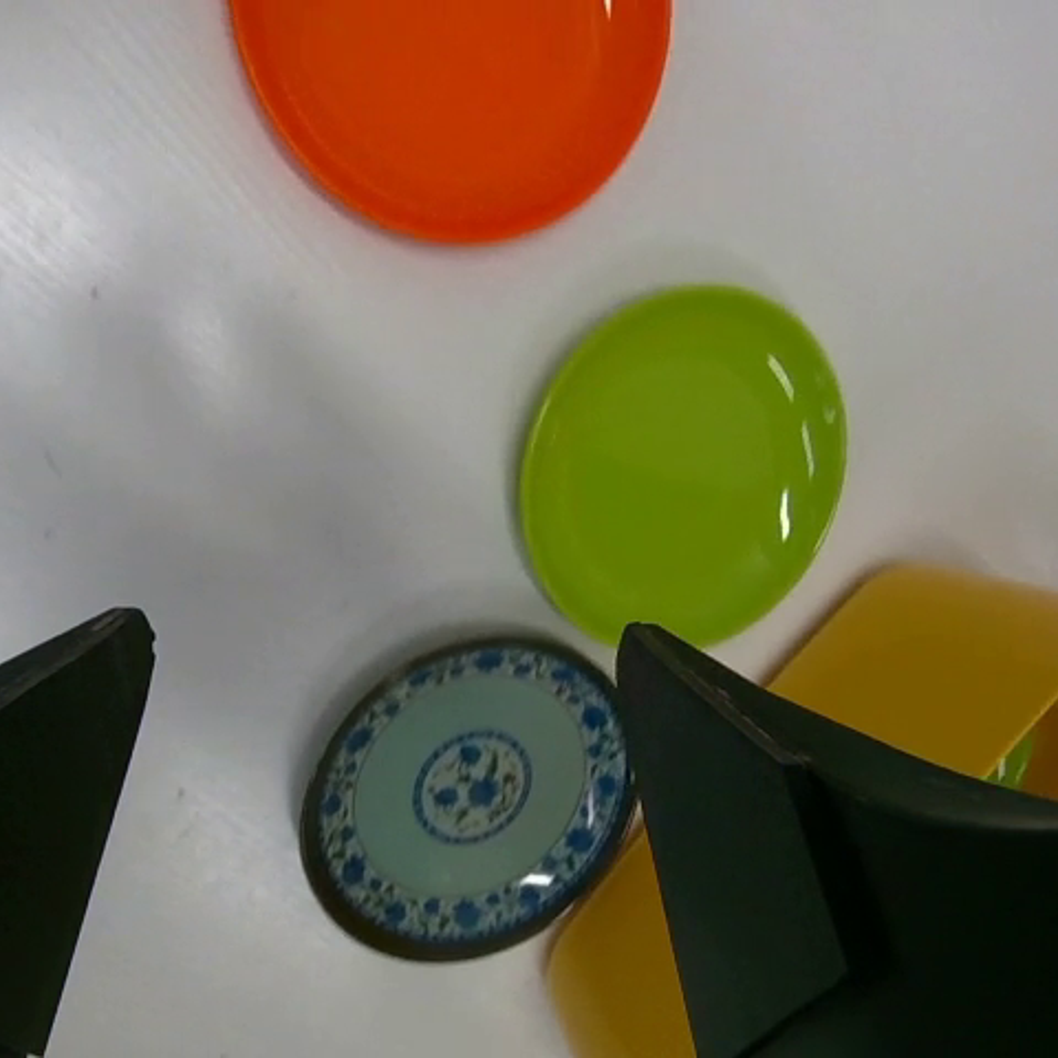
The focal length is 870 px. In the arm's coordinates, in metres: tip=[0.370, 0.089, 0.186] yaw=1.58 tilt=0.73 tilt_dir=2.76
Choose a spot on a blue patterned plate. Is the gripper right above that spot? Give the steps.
Blue patterned plate: pixel (468, 794)
Spot straight below the gripper: (243, 483)
Error right in the picture ≈ 0.090 m
Error up in the picture ≈ -0.137 m
Picture right, in the arm's axes = (cos(yaw), sin(yaw)) = (cos(1.58), sin(1.58)) = (-0.009, 1.000)
Picture up, in the arm's axes = (-sin(yaw), cos(yaw)) = (-1.000, -0.009)
Move = error right × picture right + error up × picture up = 0.090 × (-0.009, 1.000) + (-0.137) × (-1.000, -0.009) = (0.136, 0.091) m
Goal = tip + move = (0.370, 0.089) + (0.136, 0.091) = (0.506, 0.180) m
Length of the move = √(0.136² + 0.091²) = 0.164 m
Lined up (within 0.02 m)? 0.164 ≥ 0.02, so no
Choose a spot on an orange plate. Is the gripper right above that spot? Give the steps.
Orange plate: pixel (452, 100)
Spot straight below the gripper: (243, 483)
Error right in the picture ≈ 0.072 m
Error up in the picture ≈ 0.129 m
Picture right, in the arm's axes = (cos(yaw), sin(yaw)) = (cos(1.58), sin(1.58)) = (-0.009, 1.000)
Picture up, in the arm's axes = (-sin(yaw), cos(yaw)) = (-1.000, -0.009)
Move = error right × picture right + error up × picture up = 0.072 × (-0.009, 1.000) + 0.129 × (-1.000, -0.009) = (-0.130, 0.071) m
Goal = tip + move = (0.370, 0.089) + (-0.130, 0.071) = (0.240, 0.160) m
Length of the move = √((-0.130)² + 0.071²) = 0.148 m
Lined up (within 0.02 m)? 0.148 ≥ 0.02, so no
